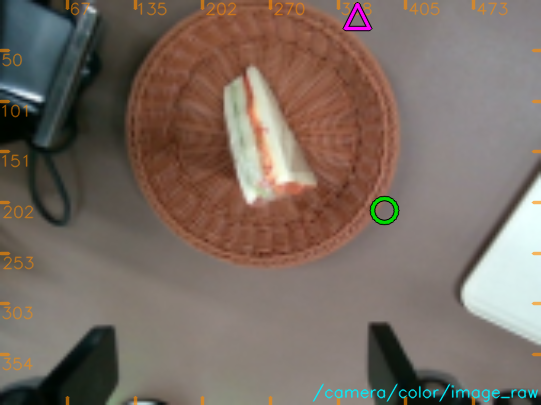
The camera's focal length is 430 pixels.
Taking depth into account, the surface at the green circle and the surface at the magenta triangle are 9.0in apart.
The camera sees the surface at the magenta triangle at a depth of 18.1in.
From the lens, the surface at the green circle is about 20.7in away.
